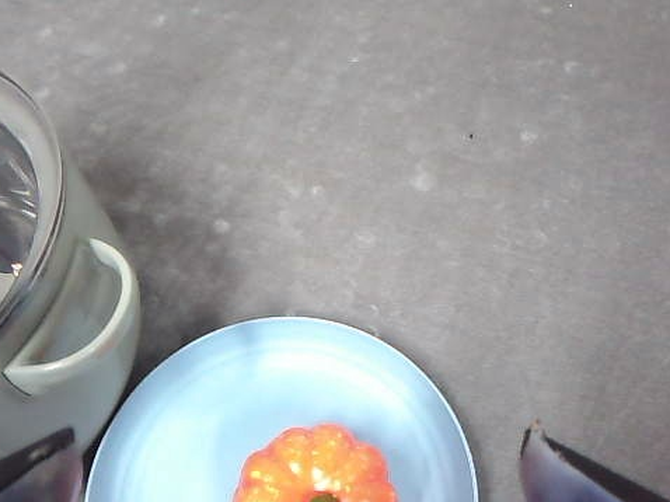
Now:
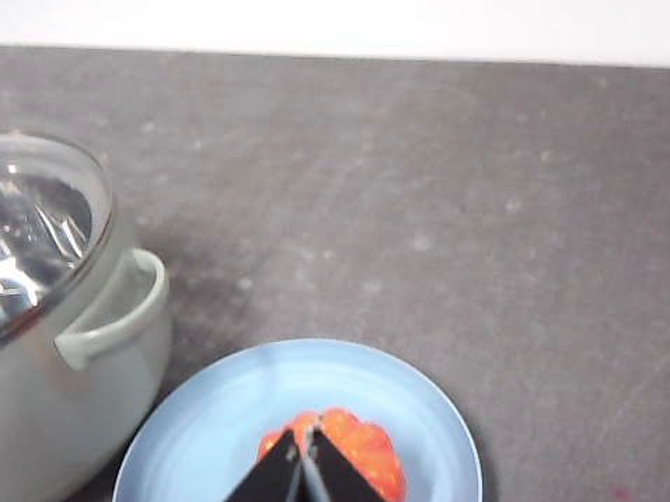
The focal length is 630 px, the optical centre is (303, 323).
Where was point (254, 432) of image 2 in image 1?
[234, 419]
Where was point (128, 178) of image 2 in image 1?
[76, 65]
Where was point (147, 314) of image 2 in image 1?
[113, 341]
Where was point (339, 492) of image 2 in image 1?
on the gripper
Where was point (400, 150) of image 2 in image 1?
[402, 46]
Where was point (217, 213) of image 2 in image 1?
[187, 124]
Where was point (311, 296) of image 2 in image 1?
[297, 246]
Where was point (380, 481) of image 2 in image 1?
out of view
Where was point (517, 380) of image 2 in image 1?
[518, 367]
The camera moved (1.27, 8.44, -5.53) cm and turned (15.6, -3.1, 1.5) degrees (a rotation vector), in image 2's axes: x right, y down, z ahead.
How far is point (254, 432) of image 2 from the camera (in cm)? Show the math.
In image 1: (234, 419)
Lens distortion: small
Without the rotation = (234, 419) rotated by (-15.6, 3.1, -1.5) degrees = (269, 608)
Shift in y = 608 - 432 = 176 px
Pixels from centre = 608 - 323 = 285 px
Depth = (focal length * move down - pixels from centre * move ahead) / shift = (630 * 8.44 - 285 * (-5.53)) / 176 = (5317.2 - (-1576.05)) / 176 = 6893.25 / 176 = 39.2 cm
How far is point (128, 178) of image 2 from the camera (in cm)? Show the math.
In image 1: (76, 65)
Lens distortion: small
Without the rotation = (76, 65) rotated by (-15.6, 3.1, -1.5) degrees = (124, 257)
Shift in y = 257 - 178 = 79 px
Pixels from centre = 257 - 323 = -66 px
Depth = (focal length * move down - pixels from centre * move ahead) / shift = (630 * 8.44 - (-66) * (-5.53)) / 79 = (5317.2 - 364.98) / 79 = 4952.22 / 79 = 62.7 cm
